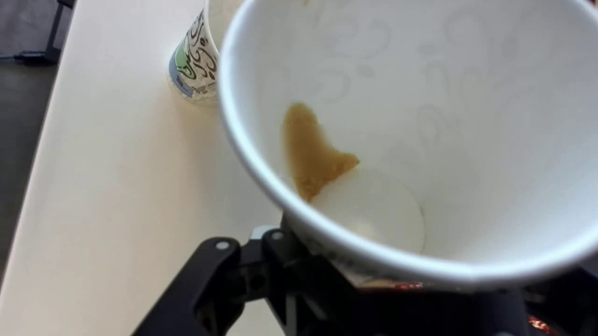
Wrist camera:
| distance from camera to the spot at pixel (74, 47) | 0.278 m |
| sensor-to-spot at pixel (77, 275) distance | 0.266 m |
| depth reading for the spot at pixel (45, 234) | 0.256 m |
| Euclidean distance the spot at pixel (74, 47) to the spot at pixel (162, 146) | 0.103 m |
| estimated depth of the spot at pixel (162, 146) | 0.316 m |
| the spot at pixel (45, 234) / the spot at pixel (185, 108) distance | 0.154 m |
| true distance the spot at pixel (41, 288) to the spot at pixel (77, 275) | 0.023 m |
